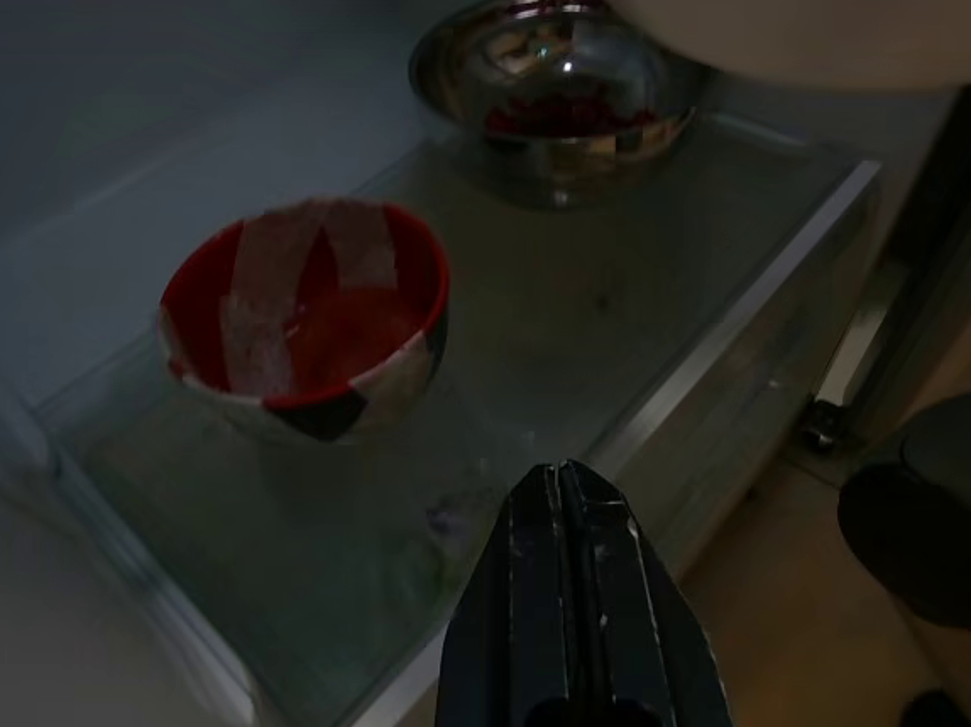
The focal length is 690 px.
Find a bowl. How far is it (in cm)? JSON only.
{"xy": [301, 318], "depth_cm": 31.4}
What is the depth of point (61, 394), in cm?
32.9
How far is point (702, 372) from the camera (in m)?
0.311
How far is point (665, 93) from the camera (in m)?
0.361
